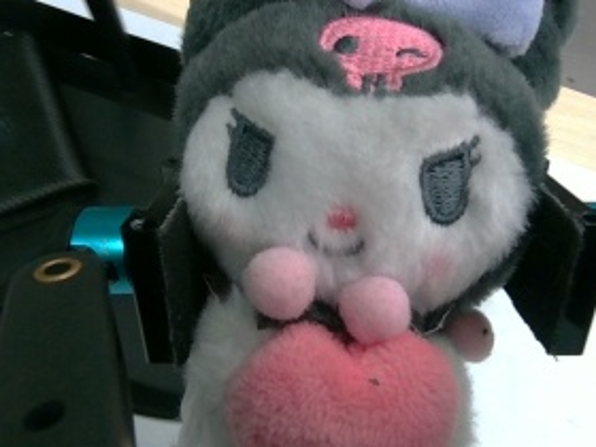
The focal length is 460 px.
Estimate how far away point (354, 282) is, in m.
0.074
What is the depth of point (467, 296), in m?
0.083
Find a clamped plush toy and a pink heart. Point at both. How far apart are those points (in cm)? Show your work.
Clamped plush toy: pixel (360, 107), depth ≈ 7.5 cm
Pink heart: pixel (333, 401), depth ≈ 6.4 cm
Offset across the image ≈ 4.3 cm
Depth offset = 7.5 − 6.4 = 1.1 cm
Total distance = √(offset across the image² + depth offset²) = √(4.3² + 1.1²) = 4.4 cm
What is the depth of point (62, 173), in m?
0.203
